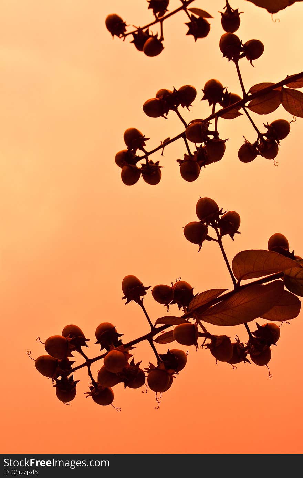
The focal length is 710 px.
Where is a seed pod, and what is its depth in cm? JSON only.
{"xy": [196, 232], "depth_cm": 36.6}
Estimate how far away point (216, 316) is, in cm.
32.7
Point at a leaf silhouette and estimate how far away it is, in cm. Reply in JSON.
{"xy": [244, 304], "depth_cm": 32.3}
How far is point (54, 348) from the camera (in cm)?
35.7
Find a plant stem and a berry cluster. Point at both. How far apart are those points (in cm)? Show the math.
Plant stem: at (225, 257), depth: about 34.3 cm
Berry cluster: at (190, 318), depth: about 34.3 cm
Offset in the image plane: about 3.4 cm
Depth offset = 34.3 - 34.3 = 0.0 cm
Straight-line distance = sqrt(offset in the image plane^2 + depth offset^2) = sqrt(3.4^2 + 0.0^2) = 3.4 cm
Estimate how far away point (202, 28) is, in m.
0.39
